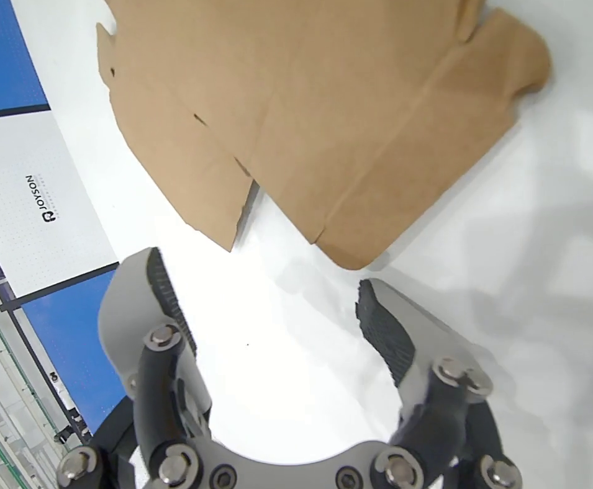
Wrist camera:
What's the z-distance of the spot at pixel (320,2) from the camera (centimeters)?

It's about 9.1 cm away.

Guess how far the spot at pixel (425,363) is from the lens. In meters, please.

Roughly 0.080 m from the viewpoint.

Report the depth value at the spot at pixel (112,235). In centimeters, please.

43.7 cm.

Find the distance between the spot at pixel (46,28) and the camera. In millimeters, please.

The depth is 326 mm.

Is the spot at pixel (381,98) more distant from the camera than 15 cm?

no

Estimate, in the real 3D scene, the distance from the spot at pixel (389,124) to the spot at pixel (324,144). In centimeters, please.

They're about 2.4 cm apart.

